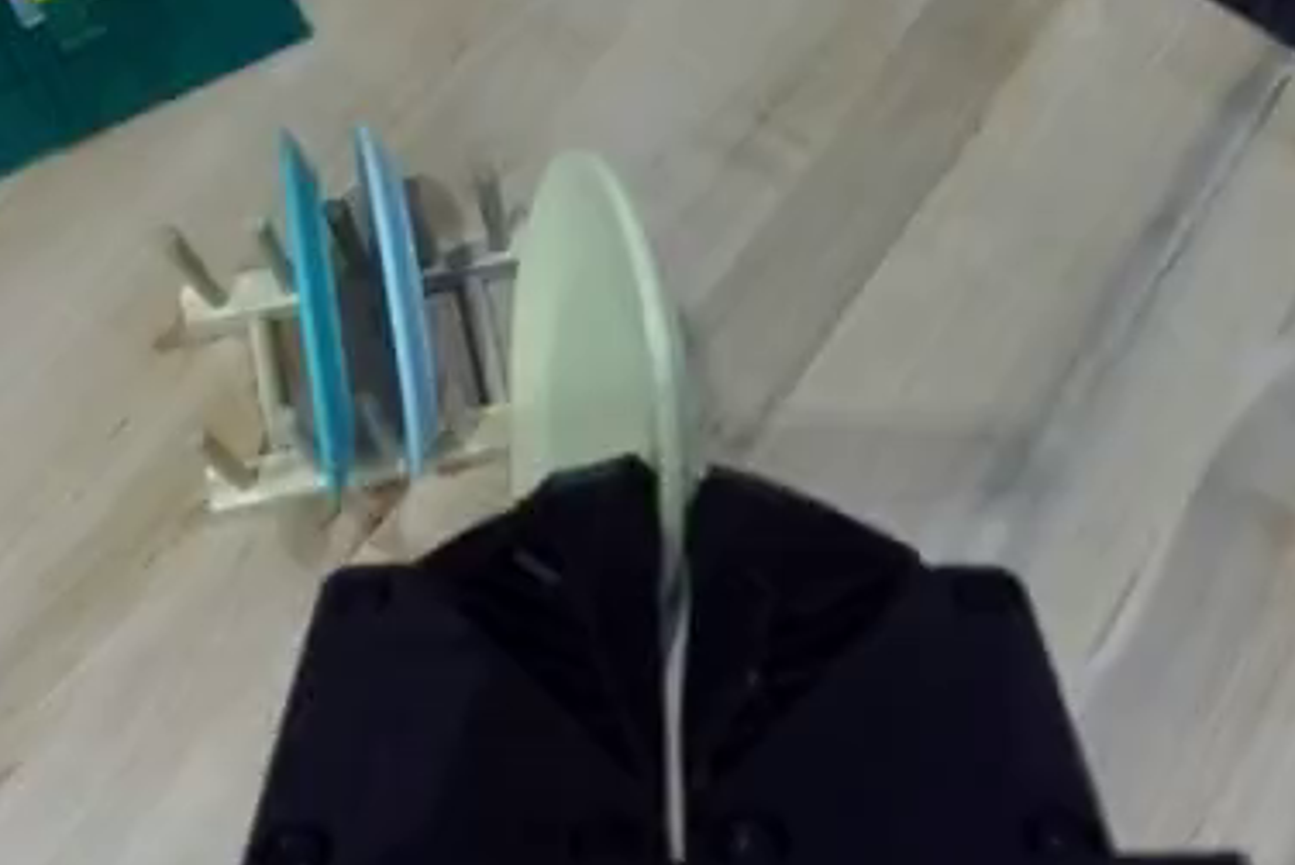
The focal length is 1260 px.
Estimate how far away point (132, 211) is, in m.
0.472
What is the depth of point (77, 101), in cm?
48.1
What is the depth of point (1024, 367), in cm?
46.9
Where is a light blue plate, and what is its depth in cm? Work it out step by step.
Position in the image: (380, 177)
Edges: (374, 133), (428, 456)
Size in the image = sqrt((428 - 374)^2 + (456 - 133)^2) = 327 px
True size: about 9.4 cm
Depth = focal length * true size / size in the image = 1260 * 9.4 / 327 = 36.2 cm
